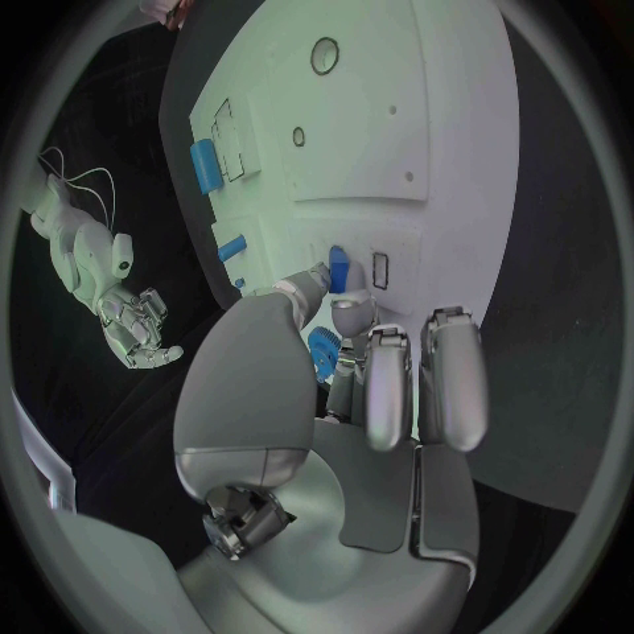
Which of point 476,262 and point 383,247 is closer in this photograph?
point 476,262

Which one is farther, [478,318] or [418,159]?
[478,318]

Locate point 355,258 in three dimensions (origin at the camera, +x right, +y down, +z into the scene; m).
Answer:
(0.027, -0.037, 0.136)

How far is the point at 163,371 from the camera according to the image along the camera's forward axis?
0.787m

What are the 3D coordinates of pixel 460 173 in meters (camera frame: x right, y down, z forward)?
(0.076, -0.063, 0.069)

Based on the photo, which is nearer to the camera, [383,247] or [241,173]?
[383,247]

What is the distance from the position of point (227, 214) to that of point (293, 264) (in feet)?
0.446

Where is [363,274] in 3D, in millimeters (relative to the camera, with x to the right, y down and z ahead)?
(33, -27, 137)

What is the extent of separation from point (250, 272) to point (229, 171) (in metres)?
0.120

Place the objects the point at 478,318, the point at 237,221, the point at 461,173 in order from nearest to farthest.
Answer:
the point at 461,173, the point at 478,318, the point at 237,221

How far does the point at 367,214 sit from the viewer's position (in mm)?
116

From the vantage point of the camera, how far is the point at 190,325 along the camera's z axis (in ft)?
2.962

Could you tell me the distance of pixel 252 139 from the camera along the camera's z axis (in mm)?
136

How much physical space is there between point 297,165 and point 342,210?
0.153ft

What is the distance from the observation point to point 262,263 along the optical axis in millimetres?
222

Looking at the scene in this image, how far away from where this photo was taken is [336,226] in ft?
0.440

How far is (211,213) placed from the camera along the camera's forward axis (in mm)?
273

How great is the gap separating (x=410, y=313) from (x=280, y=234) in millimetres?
141

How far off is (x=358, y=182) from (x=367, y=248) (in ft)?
0.126

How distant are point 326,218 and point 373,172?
51mm

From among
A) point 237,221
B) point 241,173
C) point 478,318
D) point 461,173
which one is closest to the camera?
point 461,173

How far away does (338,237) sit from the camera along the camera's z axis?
0.450 feet

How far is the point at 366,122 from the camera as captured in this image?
8.1 cm
